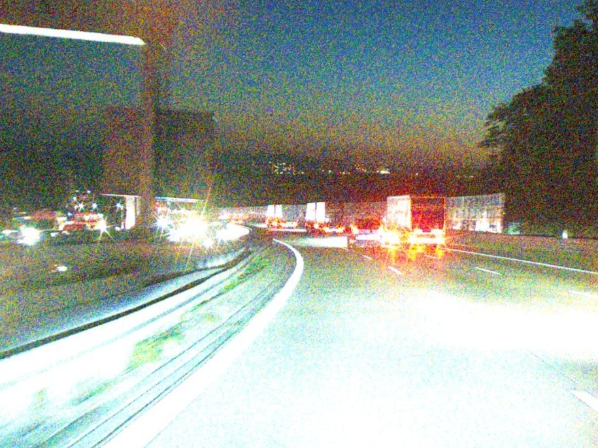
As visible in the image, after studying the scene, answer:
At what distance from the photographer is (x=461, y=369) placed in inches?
472

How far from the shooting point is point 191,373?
11.9 metres

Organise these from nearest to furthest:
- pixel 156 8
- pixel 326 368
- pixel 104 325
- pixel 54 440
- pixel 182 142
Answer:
pixel 54 440
pixel 104 325
pixel 326 368
pixel 156 8
pixel 182 142

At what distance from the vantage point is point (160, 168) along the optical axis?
22732mm

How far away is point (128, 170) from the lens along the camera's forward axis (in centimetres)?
2291

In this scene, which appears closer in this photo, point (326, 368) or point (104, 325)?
point (104, 325)

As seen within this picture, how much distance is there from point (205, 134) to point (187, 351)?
30.0 ft

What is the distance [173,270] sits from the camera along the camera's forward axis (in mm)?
17266

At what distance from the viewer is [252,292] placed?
27.2 m

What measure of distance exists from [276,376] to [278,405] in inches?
70.3

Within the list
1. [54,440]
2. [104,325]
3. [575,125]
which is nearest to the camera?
[54,440]

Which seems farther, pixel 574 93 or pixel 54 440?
pixel 574 93

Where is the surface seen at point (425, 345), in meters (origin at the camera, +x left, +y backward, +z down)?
(-1.76, -14.65, 1.61)

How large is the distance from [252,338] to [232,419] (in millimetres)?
6737

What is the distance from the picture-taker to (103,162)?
23.0 metres

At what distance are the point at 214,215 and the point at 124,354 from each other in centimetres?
2458

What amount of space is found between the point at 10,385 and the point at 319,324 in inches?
432

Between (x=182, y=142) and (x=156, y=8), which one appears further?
(x=182, y=142)

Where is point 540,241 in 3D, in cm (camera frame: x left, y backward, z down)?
(-1530, -6581, 105)

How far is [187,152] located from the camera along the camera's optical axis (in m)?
22.8

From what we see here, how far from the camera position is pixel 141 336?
456 inches

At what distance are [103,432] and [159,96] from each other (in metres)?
14.0

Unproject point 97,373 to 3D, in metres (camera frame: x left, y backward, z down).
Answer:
(1.93, -10.34, 1.38)
